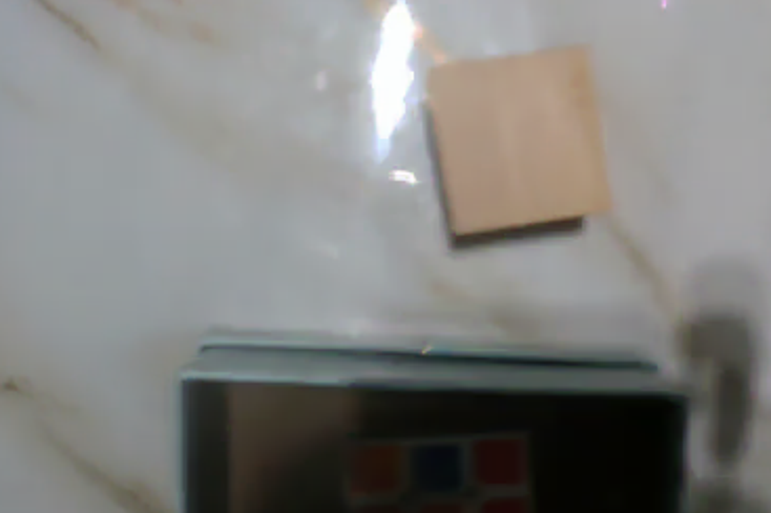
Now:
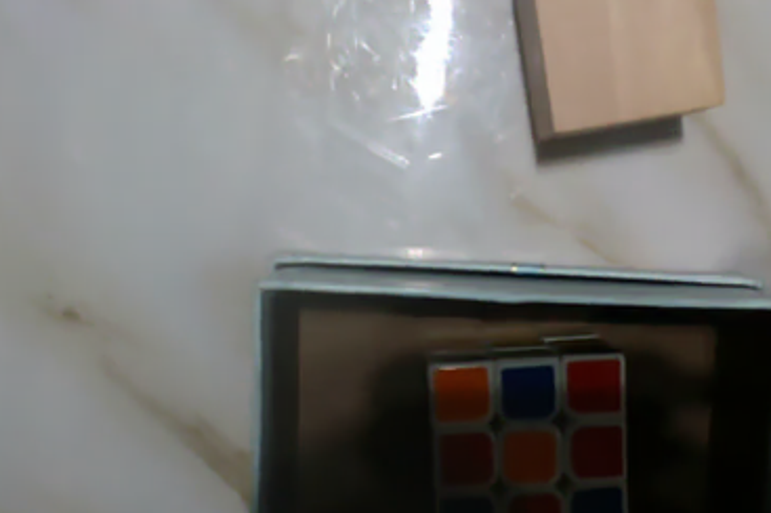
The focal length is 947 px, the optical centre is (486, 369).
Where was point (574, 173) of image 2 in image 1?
[486, 258]
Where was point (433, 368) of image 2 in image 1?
[348, 446]
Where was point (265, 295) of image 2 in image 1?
[185, 384]
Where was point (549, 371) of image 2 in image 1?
[456, 450]
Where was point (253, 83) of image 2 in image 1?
[186, 173]
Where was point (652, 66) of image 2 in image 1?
[547, 173]
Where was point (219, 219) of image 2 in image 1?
[154, 299]
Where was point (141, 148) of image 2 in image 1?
[81, 233]
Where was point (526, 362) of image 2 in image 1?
[435, 441]
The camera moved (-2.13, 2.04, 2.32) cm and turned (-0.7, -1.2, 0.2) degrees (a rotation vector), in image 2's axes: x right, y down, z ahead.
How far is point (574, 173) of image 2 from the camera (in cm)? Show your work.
Same point in image 1: (486, 258)
Lens distortion: small
Corrected for the turn = (486, 258) rotated by (0.7, 1.2, -0.2) degrees = (505, 246)
Shift in y = 246 - 173 = 73 px
Pixels from centre = 246 - 369 = -123 px
Depth = (focal length * move down - pixels from centre * move ahead) / shift = (947 * 2.04 - (-123) * 2.32) / 73 = (1931.88 - (-285.36)) / 73 = 2217.24 / 73 = 30.4 cm
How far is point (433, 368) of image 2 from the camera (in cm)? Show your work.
Same point in image 1: (348, 446)
Lens distortion: small
Corrected for the turn = (348, 446) rotated by (0.7, 1.2, -0.2) degrees = (369, 435)
Shift in y = 435 - 368 = 67 px
Pixels from centre = 435 - 369 = 66 px
Depth = (focal length * move down - pixels from centre * move ahead) / shift = (947 * 2.04 - 66 * 2.32) / 67 = (1931.88 - 153.12) / 67 = 1778.76 / 67 = 26.5 cm
